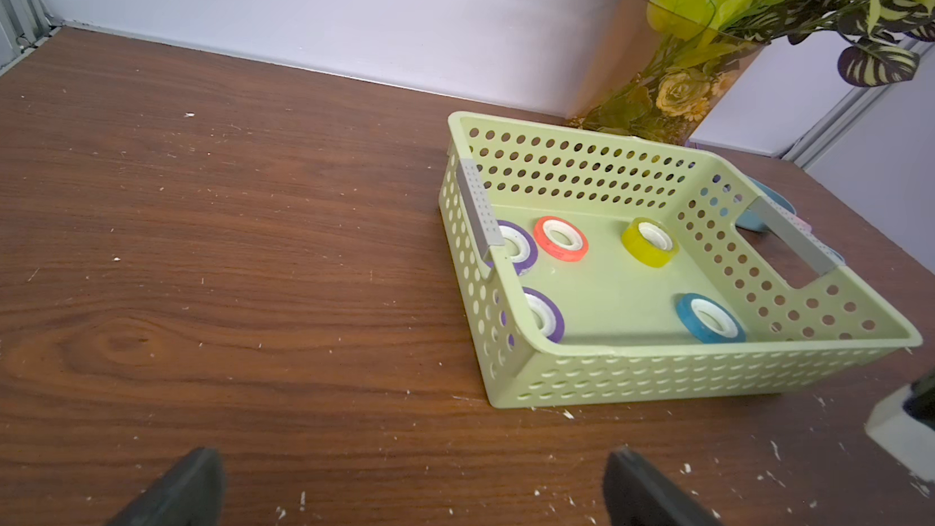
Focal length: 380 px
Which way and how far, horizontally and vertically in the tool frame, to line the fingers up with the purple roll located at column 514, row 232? To center the purple roll located at column 514, row 232 on the tool axis, the gripper moves 9.0 centimeters to the right and 6.6 centimeters down.
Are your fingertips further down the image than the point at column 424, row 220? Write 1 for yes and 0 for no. 1.
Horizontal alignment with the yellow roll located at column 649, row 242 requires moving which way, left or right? That's right.
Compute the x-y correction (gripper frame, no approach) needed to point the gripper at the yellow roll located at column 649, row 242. The gripper should go 22.8 centimeters to the right and 8.5 centimeters down.
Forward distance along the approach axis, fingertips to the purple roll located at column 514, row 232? 24.6 centimeters.
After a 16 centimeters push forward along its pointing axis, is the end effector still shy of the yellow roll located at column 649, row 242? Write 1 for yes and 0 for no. 1
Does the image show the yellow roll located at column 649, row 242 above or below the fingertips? The yellow roll located at column 649, row 242 appears above the fingertips in the image.
